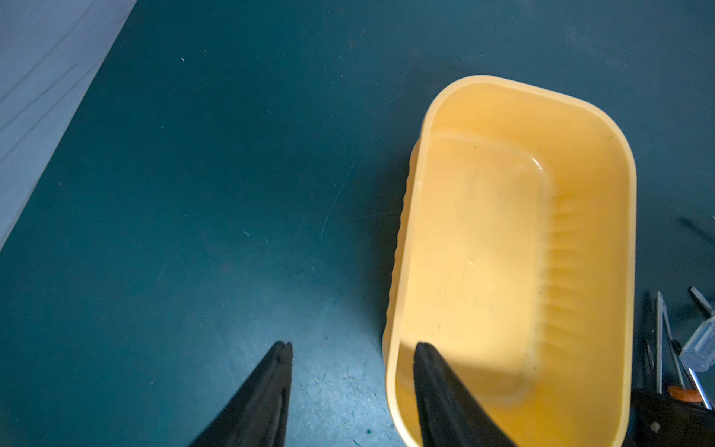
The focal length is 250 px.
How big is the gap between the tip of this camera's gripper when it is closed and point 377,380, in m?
0.137

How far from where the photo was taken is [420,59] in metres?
0.247

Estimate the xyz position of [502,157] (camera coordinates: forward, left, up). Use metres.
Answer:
(0.238, -0.141, 0.054)

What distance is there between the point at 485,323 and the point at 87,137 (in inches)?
14.53

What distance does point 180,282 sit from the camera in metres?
0.202

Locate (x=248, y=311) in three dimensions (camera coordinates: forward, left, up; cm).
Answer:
(20.4, 8.7, -7.2)

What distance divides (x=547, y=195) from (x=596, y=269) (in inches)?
2.90

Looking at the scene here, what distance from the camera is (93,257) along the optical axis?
0.198 metres

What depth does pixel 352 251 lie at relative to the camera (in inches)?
8.59

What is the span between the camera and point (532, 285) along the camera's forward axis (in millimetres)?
227

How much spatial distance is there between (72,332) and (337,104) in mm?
272

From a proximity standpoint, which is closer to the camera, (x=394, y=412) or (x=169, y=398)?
(x=394, y=412)

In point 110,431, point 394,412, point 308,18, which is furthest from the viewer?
point 308,18

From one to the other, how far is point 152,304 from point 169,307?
0.044ft

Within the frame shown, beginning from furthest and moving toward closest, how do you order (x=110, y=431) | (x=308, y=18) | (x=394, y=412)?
(x=308, y=18) → (x=110, y=431) → (x=394, y=412)

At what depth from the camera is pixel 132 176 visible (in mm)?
208

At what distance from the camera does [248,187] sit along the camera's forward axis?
216 mm

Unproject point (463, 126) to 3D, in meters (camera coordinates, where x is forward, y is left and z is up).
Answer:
(0.226, -0.099, 0.078)

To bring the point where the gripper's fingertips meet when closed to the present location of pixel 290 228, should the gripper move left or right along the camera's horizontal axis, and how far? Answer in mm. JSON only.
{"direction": "left", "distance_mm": 55}

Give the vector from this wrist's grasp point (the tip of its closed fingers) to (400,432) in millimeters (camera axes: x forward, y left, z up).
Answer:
(39, -25, -58)

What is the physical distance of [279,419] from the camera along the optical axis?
7.5cm

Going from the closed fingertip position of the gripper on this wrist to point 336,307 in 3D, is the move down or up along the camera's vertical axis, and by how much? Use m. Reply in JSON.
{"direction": "down", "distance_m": 0.020}

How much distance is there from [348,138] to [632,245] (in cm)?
22.4

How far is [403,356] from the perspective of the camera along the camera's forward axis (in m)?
0.207

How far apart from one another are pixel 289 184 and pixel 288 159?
21 mm

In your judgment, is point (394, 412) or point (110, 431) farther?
point (110, 431)

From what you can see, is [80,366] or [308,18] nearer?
[80,366]
